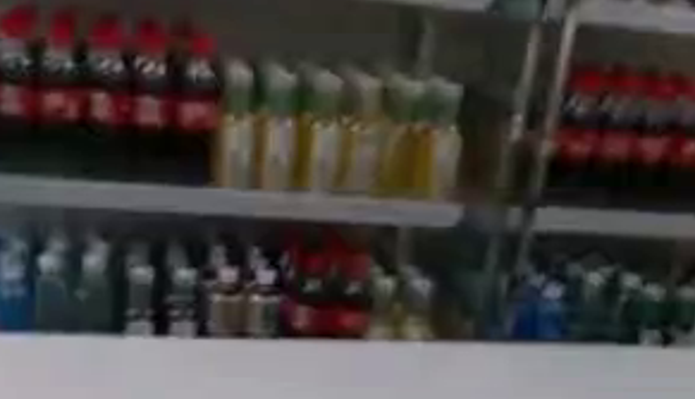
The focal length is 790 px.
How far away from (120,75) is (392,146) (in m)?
0.468

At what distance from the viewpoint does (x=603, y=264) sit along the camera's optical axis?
1.636 meters

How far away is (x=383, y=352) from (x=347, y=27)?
119.5cm

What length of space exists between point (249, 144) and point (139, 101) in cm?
19.0

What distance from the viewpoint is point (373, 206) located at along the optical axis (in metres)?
1.359

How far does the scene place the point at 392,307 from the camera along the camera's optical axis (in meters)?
1.421

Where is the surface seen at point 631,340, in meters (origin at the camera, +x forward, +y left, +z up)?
(1.592, -0.547, -0.278)

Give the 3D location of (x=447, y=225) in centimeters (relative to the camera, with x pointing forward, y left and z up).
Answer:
(141.9, -17.0, -4.9)

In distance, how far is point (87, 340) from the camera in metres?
0.516

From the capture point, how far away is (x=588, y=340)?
1.566 metres

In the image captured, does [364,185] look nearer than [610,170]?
Yes

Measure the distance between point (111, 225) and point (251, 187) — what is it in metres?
0.320

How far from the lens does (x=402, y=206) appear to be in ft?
4.509

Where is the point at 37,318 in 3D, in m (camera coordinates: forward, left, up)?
(1.243, 0.515, -0.195)

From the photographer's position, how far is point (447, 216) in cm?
140.7

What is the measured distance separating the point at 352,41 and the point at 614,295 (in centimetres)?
72.1

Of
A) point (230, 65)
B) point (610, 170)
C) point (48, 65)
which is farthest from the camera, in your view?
point (610, 170)

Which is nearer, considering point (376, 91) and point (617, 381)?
point (617, 381)

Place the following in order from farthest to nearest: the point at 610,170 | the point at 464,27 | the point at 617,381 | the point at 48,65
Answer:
the point at 464,27 → the point at 610,170 → the point at 48,65 → the point at 617,381

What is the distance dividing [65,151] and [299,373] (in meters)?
0.847

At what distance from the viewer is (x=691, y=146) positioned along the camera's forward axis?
1543 mm

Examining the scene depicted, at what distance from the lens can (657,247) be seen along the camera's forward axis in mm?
1770

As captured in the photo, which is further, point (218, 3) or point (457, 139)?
point (218, 3)
